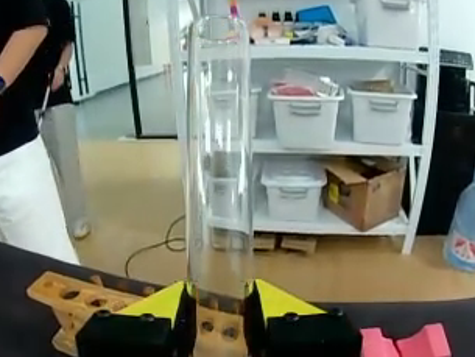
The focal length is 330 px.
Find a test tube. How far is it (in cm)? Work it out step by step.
Pixel: (220, 144)
Endpoints: (189, 266), (251, 266)
Span in the image = 251 − 189 = 62 px
Actual span ≈ 2.0 cm
Depth = focal length × actual span / span in the image = 330 × 2.0 / 62 = 10.6 cm
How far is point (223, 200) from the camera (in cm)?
10.6
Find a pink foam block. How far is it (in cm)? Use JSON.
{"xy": [379, 351], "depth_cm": 22.8}
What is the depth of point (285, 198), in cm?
153.6
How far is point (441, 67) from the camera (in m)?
1.437
